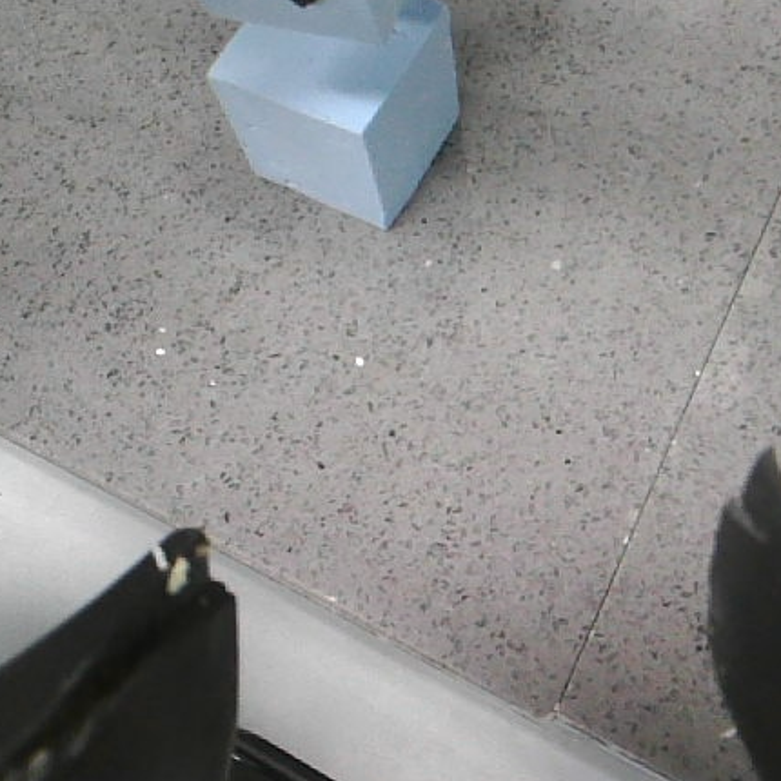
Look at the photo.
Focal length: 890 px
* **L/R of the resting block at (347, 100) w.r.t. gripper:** left
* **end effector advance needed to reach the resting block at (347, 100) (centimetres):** 20.2
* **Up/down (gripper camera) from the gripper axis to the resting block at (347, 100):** up
